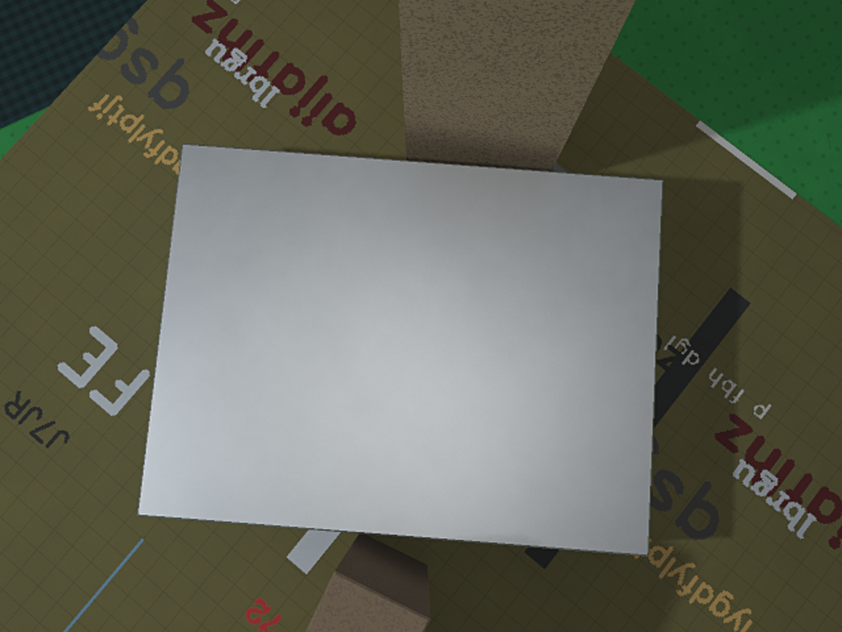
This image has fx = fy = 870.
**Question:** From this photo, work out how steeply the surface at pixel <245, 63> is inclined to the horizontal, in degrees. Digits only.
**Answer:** 0

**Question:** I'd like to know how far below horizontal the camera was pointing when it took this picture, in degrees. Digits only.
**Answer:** 82

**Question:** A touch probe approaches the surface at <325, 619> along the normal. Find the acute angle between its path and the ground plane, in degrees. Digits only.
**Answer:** 90

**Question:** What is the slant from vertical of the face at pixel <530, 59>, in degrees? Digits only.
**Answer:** 0

